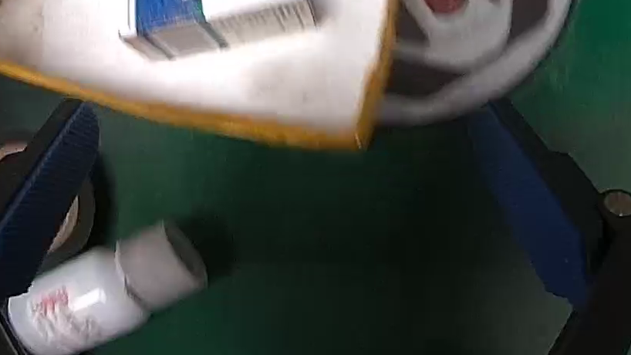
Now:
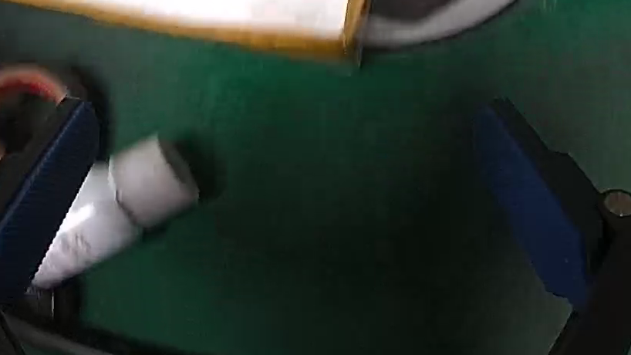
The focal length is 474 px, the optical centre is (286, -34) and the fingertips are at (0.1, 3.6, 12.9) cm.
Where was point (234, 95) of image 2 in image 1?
[243, 174]
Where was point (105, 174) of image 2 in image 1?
[111, 260]
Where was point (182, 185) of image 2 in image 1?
[189, 272]
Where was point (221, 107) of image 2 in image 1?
[229, 187]
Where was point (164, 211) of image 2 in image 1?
[172, 295]
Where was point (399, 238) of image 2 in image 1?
[410, 311]
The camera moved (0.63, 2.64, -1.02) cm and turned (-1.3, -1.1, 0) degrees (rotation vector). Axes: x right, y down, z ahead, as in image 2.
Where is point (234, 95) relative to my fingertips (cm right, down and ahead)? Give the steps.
In image 1: (243, 174)
Lens distortion: too large to triangulate
Depth by eye ~ 18.8 cm
Right of the camera = (x - centre x) * depth / focal length = (234 - 286) * 18.8 / 474 = -2.1 cm
Down from the camera = (y - centre y) * depth / focal length = (95 - (-34)) * 18.8 / 474 = 5.1 cm
Offset = (right, down, depth) - fingertips = (-2.1, 5.1, 18.8) - (0.1, 3.6, 12.9) = (-2.2, 1.5, 5.9) cm
Would closing now pinch that exact spot? no
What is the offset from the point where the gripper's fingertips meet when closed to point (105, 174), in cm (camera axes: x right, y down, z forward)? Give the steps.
In image 1: (111, 260)
Lens distortion: too large to triangulate
Depth by eye ~ 15.0 cm
Right of the camera ~ -6.5 cm
Down from the camera ~ 7.5 cm
Offset = (right, down, depth) - fingertips = (-6.5, 7.5, 15.0) - (0.1, 3.6, 12.9) = (-6.6, 3.9, 2.1) cm
Would closing now pinch that exact spot? no
